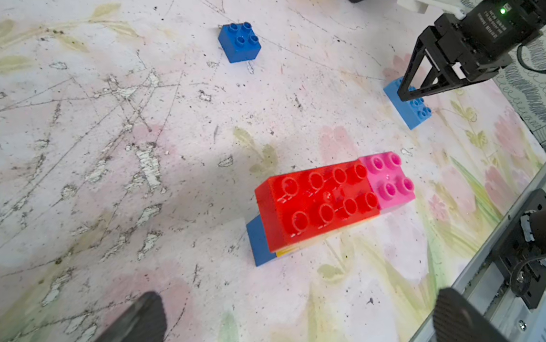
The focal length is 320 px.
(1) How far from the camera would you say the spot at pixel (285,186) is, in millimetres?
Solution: 160
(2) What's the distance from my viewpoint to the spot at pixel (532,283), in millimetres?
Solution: 379
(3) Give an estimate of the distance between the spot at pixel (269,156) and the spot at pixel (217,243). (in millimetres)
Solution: 88
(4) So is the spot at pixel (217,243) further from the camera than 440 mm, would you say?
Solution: no
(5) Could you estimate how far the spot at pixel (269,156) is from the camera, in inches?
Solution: 12.0
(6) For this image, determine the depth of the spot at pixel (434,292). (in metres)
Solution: 0.329
